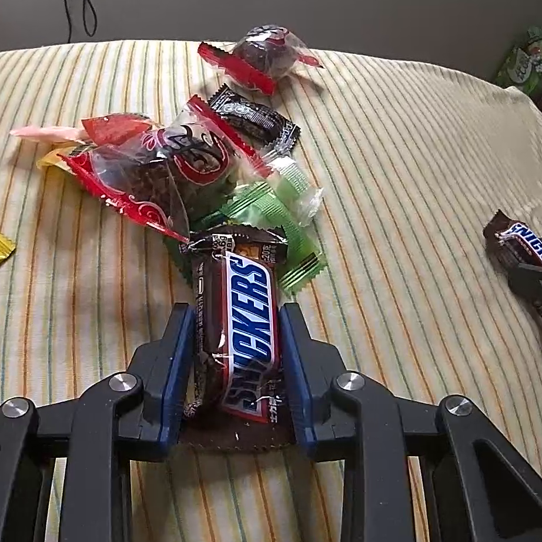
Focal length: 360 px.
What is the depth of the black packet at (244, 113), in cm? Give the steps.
Real span ≈ 5.3 cm
Endpoints: (214, 94), (294, 146)
Apparent span = sqrt((294 - 214)^2 + (146 - 94)^2) = 95 px
Depth = focal length * real span / apparent span = 360 * 5.3 / 95 = 20.1 cm
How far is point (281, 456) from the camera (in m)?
0.102
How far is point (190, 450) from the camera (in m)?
0.099
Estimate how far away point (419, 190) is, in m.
0.190
